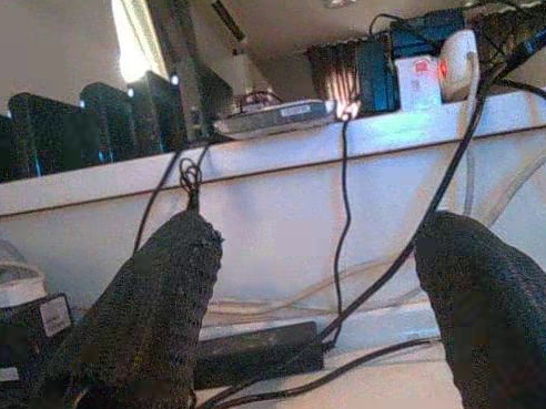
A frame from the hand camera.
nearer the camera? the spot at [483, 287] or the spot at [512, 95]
spot at [483, 287]
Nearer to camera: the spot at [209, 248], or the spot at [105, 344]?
spot at [105, 344]
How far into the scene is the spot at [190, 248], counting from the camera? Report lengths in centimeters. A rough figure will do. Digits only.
9
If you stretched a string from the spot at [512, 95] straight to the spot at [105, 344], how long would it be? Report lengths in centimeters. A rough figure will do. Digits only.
45
